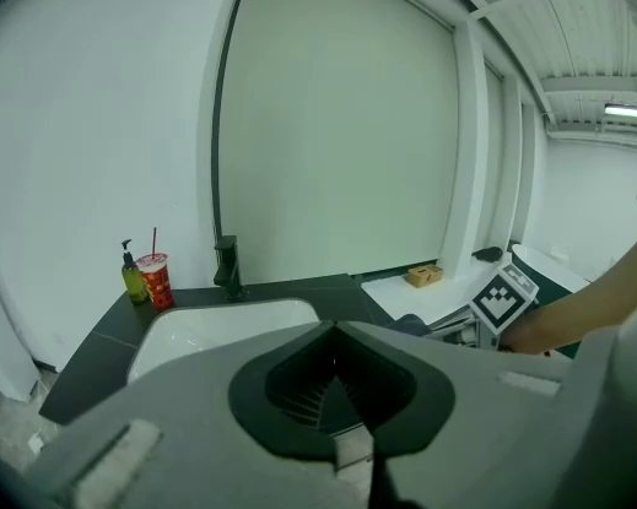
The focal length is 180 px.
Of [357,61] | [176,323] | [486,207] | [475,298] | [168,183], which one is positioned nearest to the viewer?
[475,298]

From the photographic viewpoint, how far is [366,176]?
88.2 centimetres

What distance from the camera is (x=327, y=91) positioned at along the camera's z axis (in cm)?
66.3

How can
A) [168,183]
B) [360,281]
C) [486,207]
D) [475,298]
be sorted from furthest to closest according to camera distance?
[486,207] → [360,281] → [168,183] → [475,298]

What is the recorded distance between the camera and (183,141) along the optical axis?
0.444 m

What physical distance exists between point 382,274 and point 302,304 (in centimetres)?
86.2

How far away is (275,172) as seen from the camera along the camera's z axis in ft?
2.491

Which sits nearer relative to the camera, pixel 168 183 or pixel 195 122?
pixel 195 122

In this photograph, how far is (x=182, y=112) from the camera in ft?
1.334

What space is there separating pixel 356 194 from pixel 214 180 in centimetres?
68.0

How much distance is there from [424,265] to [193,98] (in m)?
1.587

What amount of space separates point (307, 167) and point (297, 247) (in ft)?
1.284

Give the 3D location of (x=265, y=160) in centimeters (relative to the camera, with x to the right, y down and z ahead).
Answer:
(-23.4, -40.6, 72.6)

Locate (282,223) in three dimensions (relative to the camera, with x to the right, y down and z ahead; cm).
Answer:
(-17.0, -14.4, 86.1)

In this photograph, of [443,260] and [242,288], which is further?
[443,260]

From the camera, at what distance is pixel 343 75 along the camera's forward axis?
0.643 meters

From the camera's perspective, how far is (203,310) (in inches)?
18.53

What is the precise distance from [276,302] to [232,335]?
0.153 metres

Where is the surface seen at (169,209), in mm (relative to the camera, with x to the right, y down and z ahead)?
(-487, -135, 505)

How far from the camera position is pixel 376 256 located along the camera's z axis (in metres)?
1.098

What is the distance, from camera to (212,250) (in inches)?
30.16

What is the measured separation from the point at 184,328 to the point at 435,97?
1658 millimetres

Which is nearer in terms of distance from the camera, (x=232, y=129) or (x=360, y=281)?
(x=232, y=129)
